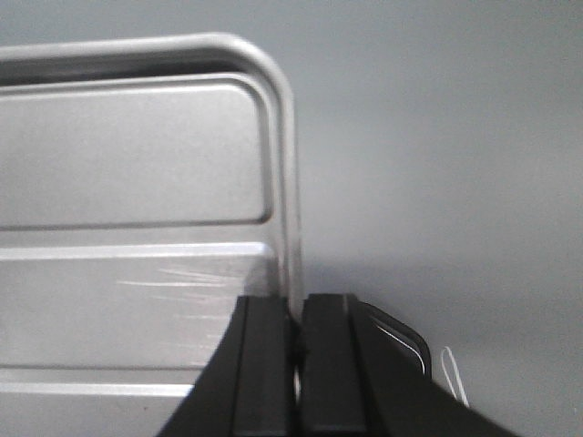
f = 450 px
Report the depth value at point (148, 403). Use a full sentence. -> From where the picture was taken, point (148, 403) is about 13.7 centimetres away.
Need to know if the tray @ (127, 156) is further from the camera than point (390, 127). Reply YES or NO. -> NO
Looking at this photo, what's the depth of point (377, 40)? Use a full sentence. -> Looking through the camera, point (377, 40) is about 95.2 centimetres away.
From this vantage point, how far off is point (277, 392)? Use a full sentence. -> In camera coordinates, point (277, 392) has a depth of 7.7 centimetres.
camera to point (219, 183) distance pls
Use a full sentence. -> Along the camera's viewing axis, point (219, 183) is 11.7 centimetres out.
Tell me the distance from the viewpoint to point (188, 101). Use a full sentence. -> The depth at point (188, 101) is 11.3 centimetres.
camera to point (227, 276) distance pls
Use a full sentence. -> The distance between the lens and point (227, 276) is 13.0 centimetres.
